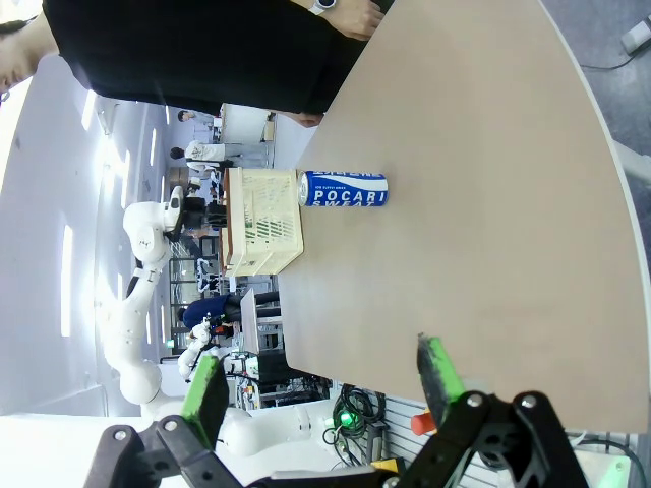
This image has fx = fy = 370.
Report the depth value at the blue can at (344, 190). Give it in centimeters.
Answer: 51.4 cm
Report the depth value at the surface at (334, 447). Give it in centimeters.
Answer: 96.1 cm
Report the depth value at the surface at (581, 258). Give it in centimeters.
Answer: 26.3 cm
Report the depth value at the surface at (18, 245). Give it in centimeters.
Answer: 219.7 cm
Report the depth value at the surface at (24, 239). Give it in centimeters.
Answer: 230.7 cm
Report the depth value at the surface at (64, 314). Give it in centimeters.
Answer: 291.7 cm
